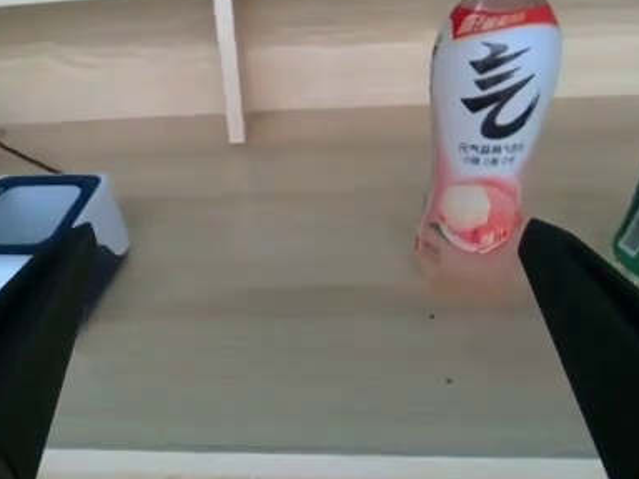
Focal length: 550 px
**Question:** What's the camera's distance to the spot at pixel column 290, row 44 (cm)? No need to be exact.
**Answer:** Estimated at 58 centimeters.

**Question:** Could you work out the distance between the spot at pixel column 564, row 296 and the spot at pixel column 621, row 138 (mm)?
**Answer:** Looks like 475 millimeters.

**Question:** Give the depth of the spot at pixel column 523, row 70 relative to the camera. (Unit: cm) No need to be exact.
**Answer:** About 28 centimeters from the camera.

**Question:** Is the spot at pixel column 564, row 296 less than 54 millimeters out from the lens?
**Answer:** no

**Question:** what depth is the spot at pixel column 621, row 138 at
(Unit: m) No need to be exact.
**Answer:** 0.52 meters from the camera.

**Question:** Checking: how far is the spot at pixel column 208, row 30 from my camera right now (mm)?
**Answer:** 576 millimeters from the camera.

